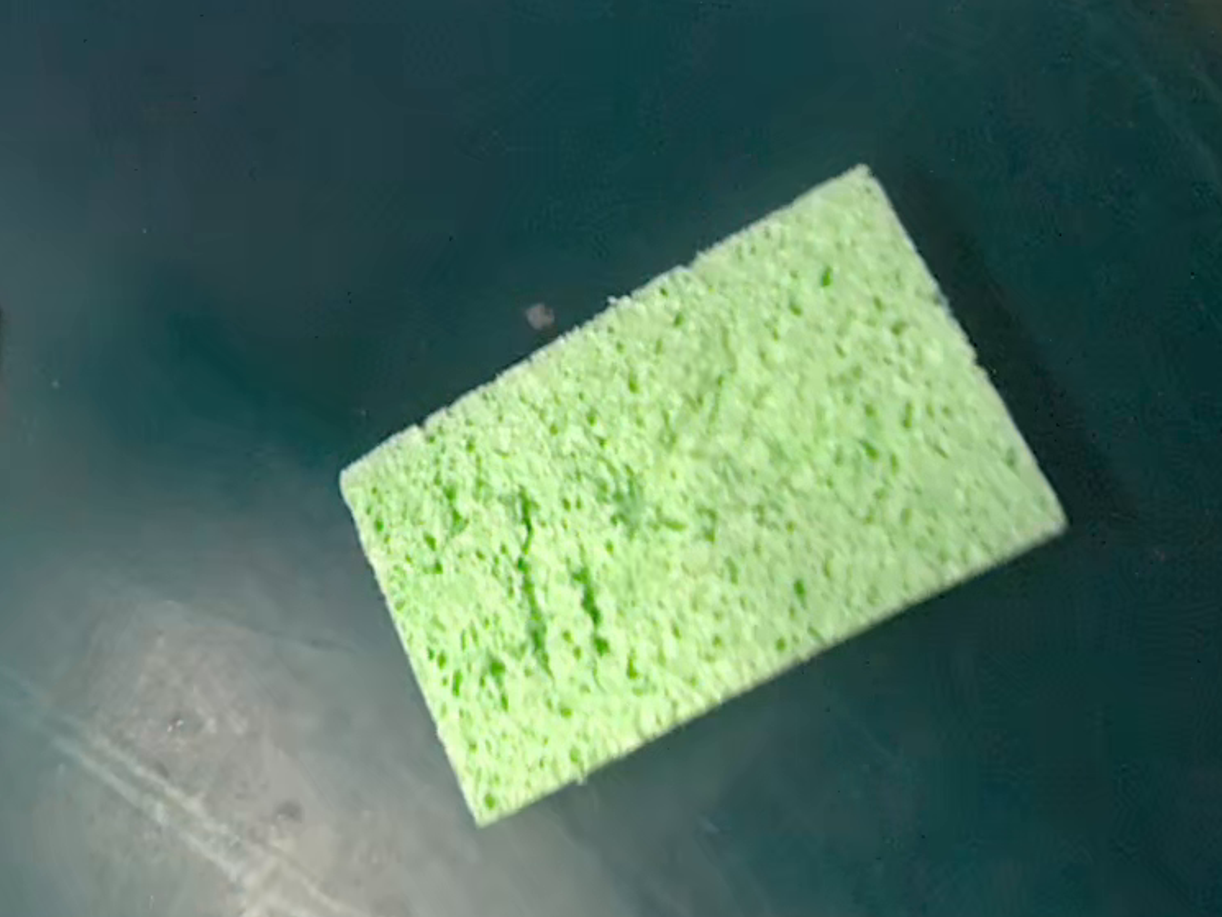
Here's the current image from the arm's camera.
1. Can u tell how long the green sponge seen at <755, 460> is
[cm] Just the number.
11.4
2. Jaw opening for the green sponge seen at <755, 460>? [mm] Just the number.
70
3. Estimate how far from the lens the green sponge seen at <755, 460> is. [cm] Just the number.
20.2
